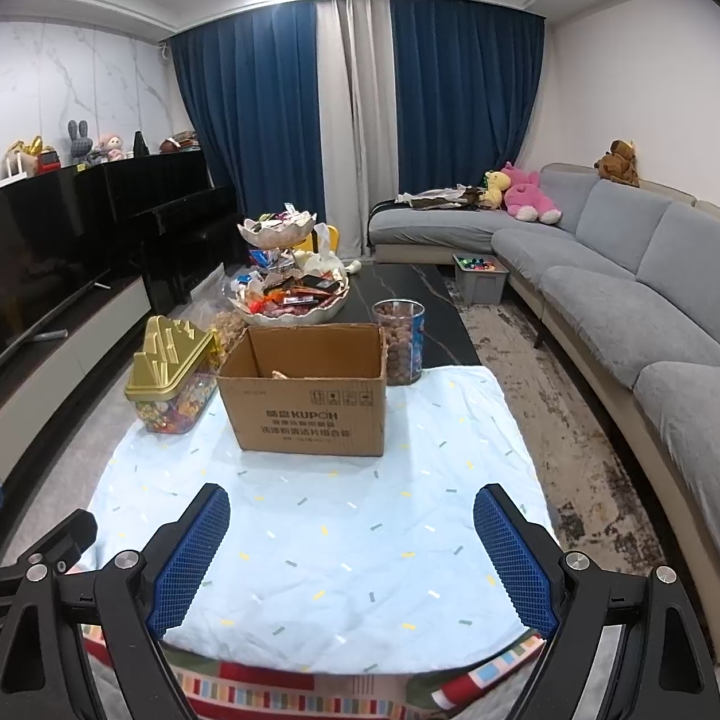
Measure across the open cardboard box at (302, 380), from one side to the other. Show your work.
True size ≈ 20.8 cm
Edge pixels: (302, 326), (302, 454)
Size in pixels = 454 - 326 = 128 px
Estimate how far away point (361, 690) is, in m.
0.349
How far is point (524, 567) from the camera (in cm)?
8.2
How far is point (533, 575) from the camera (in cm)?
7.7
